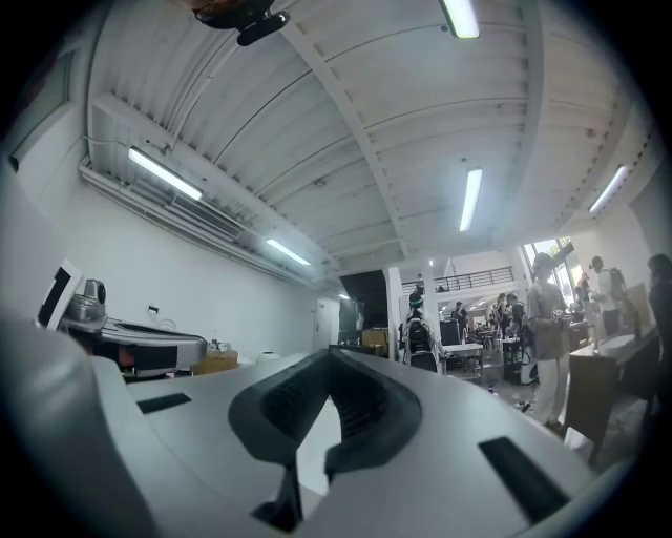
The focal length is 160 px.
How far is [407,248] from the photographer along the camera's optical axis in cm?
326.7

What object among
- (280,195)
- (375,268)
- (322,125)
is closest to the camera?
(322,125)

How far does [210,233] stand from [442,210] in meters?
3.886

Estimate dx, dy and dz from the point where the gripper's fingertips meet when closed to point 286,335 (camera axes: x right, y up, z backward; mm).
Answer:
(-1308, -1694, -3951)

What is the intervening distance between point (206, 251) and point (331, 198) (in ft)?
8.663

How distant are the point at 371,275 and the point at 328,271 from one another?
3.949ft

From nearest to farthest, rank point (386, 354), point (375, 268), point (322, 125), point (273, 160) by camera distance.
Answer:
point (322, 125), point (273, 160), point (386, 354), point (375, 268)

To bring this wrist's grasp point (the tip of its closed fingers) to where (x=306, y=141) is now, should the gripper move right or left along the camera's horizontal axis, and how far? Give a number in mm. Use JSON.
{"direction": "left", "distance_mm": 285}

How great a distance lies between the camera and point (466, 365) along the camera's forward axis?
231.3cm

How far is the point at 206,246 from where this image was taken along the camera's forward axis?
2556 millimetres

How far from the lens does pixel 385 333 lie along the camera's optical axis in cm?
319.3

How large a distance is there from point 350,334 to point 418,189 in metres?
3.237

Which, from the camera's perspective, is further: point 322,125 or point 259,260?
point 259,260

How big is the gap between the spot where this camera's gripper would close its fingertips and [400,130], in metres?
1.907

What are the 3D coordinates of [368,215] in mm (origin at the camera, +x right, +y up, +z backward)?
(536, 890, -2421)

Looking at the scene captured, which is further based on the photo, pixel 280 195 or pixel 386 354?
pixel 386 354

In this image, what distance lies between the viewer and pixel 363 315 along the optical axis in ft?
13.241

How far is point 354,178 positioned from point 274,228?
5.661 ft

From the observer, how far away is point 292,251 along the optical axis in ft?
9.651

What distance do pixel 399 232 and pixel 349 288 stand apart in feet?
8.263

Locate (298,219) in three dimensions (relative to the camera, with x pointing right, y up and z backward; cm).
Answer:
(-59.9, 88.4, -255.7)

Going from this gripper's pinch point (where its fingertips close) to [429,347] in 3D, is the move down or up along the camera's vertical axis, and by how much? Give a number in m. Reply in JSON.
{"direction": "down", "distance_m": 0.907}

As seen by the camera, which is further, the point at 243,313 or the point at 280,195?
the point at 243,313

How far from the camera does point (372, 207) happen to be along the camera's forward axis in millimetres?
2246

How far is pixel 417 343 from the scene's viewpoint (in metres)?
1.810

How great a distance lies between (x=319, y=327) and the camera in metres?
5.372

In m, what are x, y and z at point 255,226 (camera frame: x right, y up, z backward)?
(-1.465, 0.843, -2.720)
